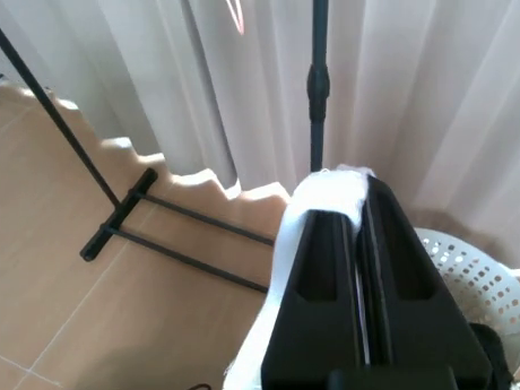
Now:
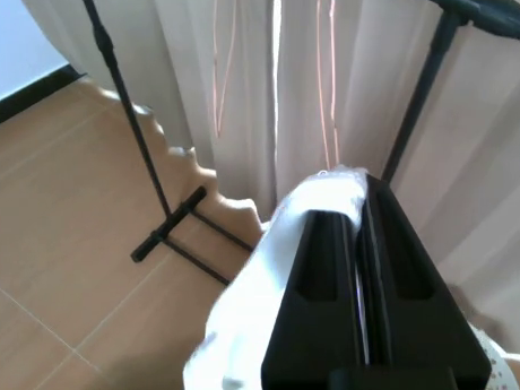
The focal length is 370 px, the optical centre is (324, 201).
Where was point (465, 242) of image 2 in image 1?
[440, 148]
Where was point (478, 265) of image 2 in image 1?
[461, 174]
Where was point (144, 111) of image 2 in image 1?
[72, 103]
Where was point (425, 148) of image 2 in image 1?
[370, 33]
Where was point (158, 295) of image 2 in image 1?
[120, 290]
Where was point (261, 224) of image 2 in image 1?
[225, 192]
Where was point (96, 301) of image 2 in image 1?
[49, 311]
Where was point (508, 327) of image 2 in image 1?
[506, 242]
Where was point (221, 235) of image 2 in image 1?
[180, 214]
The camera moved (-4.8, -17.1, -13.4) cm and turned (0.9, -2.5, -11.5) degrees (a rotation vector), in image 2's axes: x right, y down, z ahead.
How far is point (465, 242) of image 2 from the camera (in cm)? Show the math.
Match in image 1: (440, 148)
Lens distortion: small
Without the rotation = (440, 148) rotated by (-0.9, 2.5, 11.5) degrees = (466, 179)
Parallax in y = 179 - 242 = -63 px
Pixels from centre = 179 - 201 = -22 px
Depth = (focal length · move down - pixels from centre · move ahead) / parallax = (370 · (-17.1) - (-22) · (-13.4)) / (-63) = (-6327 - 294.8) / (-63) = -6621.8 / (-63) = 105.1 cm
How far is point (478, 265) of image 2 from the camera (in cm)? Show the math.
Match in image 1: (461, 174)
Lens distortion: small
Without the rotation = (461, 174) rotated by (-0.9, 2.5, 11.5) degrees = (482, 209)
Parallax in y = 209 - 265 = -56 px
Pixels from centre = 209 - 201 = 8 px
Depth = (focal length · move down - pixels from centre · move ahead) / parallax = (370 · (-17.1) - 8 · (-13.4)) / (-56) = (-6327 - (-107.2)) / (-56) = -6219.8 / (-56) = 111.1 cm
